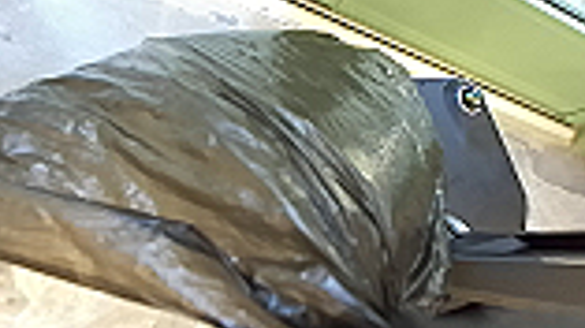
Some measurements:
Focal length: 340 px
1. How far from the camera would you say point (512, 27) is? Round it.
34 inches.
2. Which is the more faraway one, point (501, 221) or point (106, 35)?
Point (106, 35).
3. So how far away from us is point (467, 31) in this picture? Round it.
35 inches.
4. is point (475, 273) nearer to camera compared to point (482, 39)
Yes.
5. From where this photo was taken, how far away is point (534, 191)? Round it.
43 inches.
